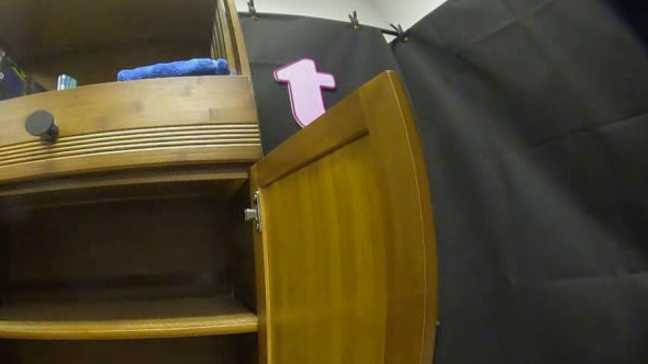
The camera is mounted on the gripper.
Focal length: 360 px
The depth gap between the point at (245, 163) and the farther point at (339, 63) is 0.748 meters.
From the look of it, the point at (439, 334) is 1.027 meters from the camera.
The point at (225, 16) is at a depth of 0.644 meters.
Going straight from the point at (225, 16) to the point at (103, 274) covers 0.719 meters.
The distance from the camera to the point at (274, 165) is 0.417 meters.
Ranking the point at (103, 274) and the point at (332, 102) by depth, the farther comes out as the point at (332, 102).
